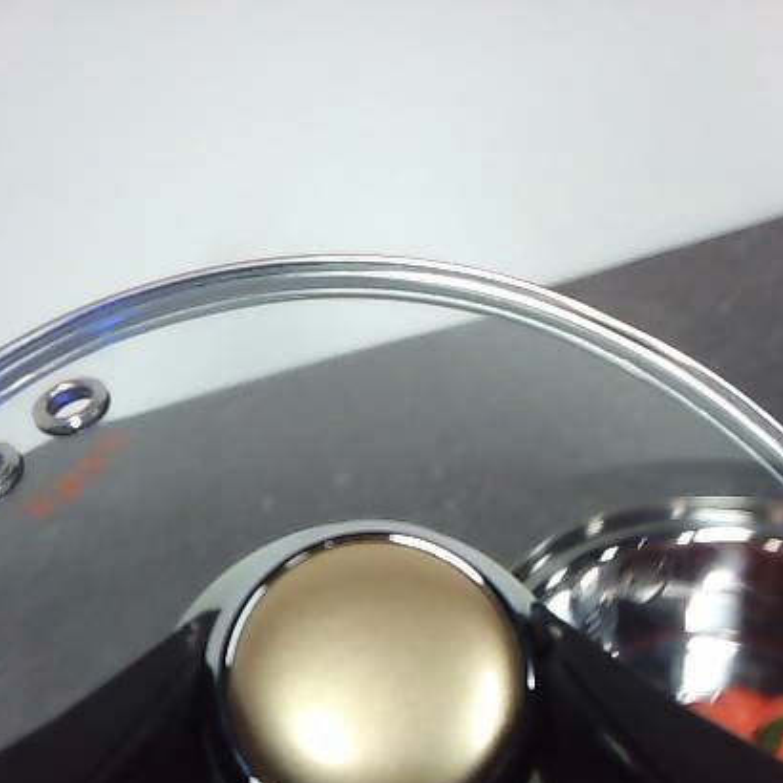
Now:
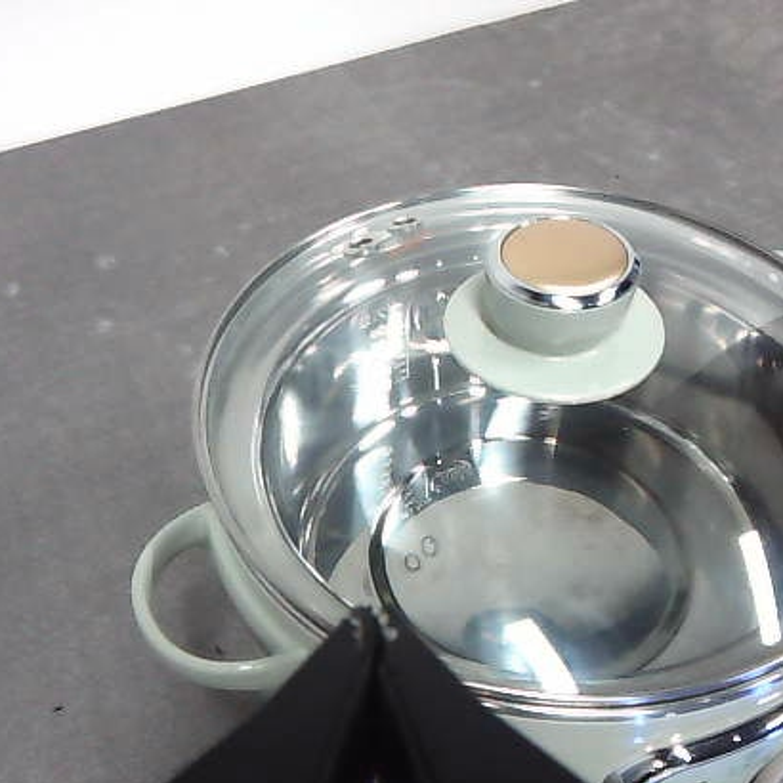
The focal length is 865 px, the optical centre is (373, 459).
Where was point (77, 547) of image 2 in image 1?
hidden
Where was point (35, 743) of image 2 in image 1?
out of view
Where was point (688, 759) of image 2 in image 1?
out of view
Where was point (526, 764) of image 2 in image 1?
on the gripper
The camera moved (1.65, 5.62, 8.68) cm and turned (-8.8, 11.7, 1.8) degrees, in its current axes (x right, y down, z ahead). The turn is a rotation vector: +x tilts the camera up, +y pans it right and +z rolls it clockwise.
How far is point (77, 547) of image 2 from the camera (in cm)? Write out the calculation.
Same point in image 1: hidden, so can't triangulate
Estimated depth ≈ 44.8 cm
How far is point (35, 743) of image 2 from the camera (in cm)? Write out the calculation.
Same point in image 1: out of view, so can't triangulate
Estimated depth ≈ 37.9 cm
